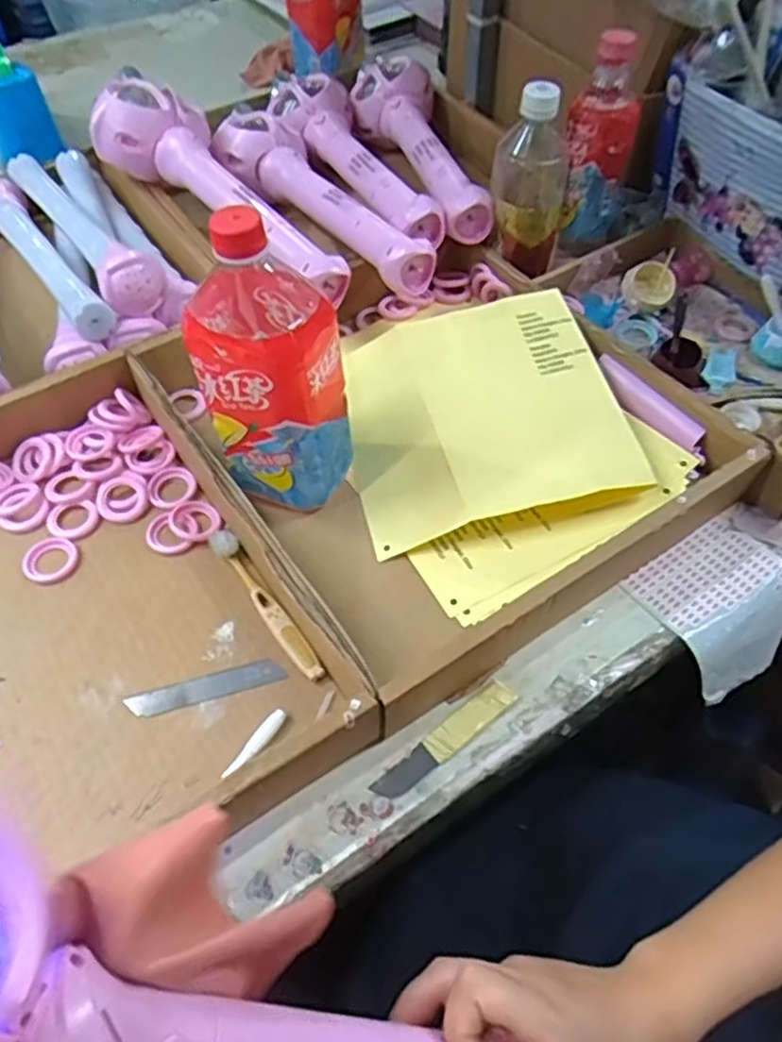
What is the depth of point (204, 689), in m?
0.463
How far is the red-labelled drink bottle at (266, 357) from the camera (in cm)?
48.3
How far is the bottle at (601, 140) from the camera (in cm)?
65.8
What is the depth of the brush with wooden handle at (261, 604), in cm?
49.8
